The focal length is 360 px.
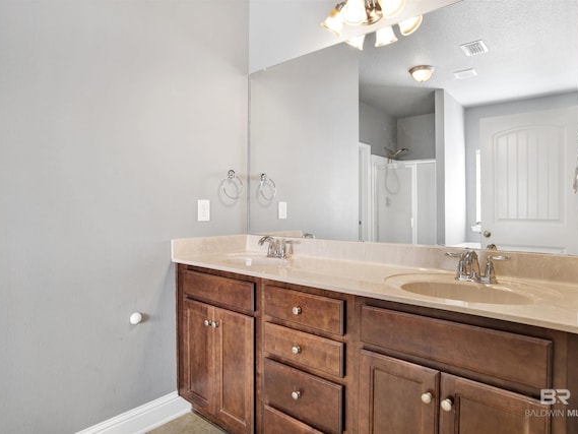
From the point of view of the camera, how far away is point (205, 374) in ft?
5.94

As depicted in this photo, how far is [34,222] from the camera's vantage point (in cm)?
150

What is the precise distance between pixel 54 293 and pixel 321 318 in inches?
45.6

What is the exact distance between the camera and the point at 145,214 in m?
1.87

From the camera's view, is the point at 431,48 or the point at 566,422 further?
the point at 431,48

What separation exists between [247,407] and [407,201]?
3.88ft

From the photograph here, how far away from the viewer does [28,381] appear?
4.89ft

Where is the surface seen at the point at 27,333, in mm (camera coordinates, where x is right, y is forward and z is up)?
(-1080, 1487, -483)

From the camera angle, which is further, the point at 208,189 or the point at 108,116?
the point at 208,189

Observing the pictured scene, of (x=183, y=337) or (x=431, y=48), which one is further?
(x=183, y=337)

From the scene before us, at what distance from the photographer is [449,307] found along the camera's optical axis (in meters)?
1.01

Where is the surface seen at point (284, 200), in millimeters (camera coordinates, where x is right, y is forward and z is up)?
(-26, 2267, 102)

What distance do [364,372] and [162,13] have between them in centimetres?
198

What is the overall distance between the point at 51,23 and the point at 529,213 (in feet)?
6.93

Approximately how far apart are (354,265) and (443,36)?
3.61 feet

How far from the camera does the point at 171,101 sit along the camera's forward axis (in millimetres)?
1970

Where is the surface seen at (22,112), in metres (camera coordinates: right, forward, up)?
(-1.09, 1.47, 0.43)

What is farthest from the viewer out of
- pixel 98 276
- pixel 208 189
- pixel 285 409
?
pixel 208 189

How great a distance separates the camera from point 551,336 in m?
0.89

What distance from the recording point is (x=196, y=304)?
1862mm

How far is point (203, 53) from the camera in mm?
2133

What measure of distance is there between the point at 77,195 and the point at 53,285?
1.32 ft

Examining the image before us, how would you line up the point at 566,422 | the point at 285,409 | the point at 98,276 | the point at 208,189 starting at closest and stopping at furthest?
1. the point at 566,422
2. the point at 285,409
3. the point at 98,276
4. the point at 208,189
